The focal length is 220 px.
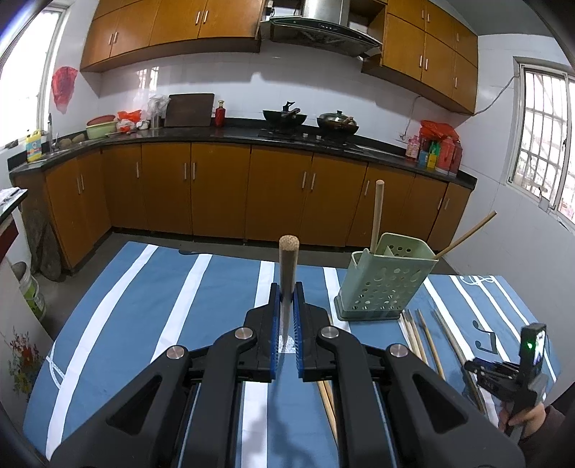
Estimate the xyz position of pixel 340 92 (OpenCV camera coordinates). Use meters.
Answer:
(0.468, -1.223, 1.603)

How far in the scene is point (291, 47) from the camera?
1377 mm

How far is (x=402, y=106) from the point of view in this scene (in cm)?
165.9

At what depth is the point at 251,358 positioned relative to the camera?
0.064 meters

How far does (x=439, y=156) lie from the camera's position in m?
1.622

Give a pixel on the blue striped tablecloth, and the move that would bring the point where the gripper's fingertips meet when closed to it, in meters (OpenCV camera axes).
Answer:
(144, 305), offset (-0.239, 0.086, 0.172)

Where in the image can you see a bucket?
(30,291)

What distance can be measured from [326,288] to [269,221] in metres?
1.149

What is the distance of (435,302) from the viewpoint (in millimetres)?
414

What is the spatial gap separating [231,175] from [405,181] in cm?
122.9

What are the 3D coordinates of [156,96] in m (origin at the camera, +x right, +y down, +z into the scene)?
(-1.114, -1.169, 1.385)

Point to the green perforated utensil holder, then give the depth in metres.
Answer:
(384, 280), 0.308 metres

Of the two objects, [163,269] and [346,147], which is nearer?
[163,269]

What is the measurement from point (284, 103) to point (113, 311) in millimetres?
1848

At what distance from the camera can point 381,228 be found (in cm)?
163.1

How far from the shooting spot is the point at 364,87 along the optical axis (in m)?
1.581

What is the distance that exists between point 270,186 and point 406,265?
1.202 metres

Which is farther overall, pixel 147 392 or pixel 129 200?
pixel 129 200

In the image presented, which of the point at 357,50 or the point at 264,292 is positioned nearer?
the point at 264,292

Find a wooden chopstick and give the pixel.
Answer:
[288, 266]

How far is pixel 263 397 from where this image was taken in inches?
8.71
